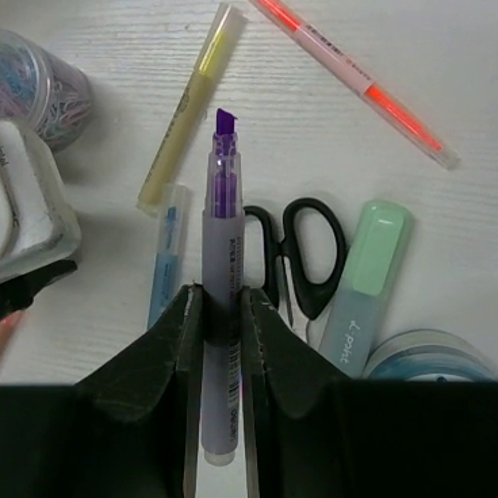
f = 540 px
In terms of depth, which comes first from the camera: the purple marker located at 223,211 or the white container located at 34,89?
The purple marker
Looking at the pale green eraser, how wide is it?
23 mm
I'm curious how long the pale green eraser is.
45 mm
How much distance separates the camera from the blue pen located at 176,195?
290 mm
